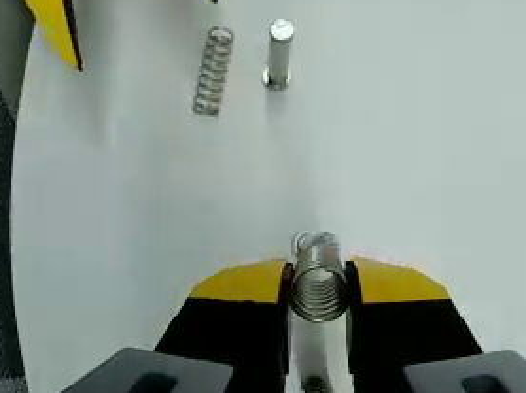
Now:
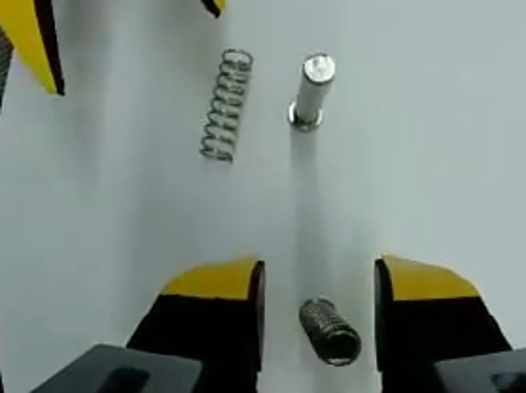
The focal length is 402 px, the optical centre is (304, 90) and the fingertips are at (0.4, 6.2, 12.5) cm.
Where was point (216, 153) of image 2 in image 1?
[206, 109]
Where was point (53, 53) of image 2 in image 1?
[74, 38]
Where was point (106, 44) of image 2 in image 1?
[115, 32]
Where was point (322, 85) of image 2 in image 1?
[285, 44]
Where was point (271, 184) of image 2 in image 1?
[251, 138]
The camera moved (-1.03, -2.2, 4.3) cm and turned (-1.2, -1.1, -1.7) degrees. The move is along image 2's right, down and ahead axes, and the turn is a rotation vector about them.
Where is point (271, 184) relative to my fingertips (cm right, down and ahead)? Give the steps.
In image 1: (251, 138)
Lens distortion: small
With the camera's turn undone = (251, 138) rotated by (1.2, 1.1, 1.7) degrees = (258, 128)
Shift in y = 128 - 184 = -56 px
Pixels from centre = 128 - 90 = 38 px
Depth = (focal length * move down - pixels from centre * move ahead) / shift = (402 * (-2.2) - 38 * 4.3) / (-56) = (-884.4 - 163.4) / (-56) = -1047.8 / (-56) = 18.7 cm
Right of the camera = (x - centre x) * depth / focal length = (271 - 304) * 18.7 / 402 = -1.5 cm
Down from the camera = (y - centre y) * depth / focal length = (184 - 90) * 18.7 / 402 = 4.4 cm
Offset = (right, down, depth) - fingertips = (-1.5, 4.4, 18.7) - (0.4, 6.2, 12.5) = (-1.9, -1.8, 6.2) cm
Between the fingers? no
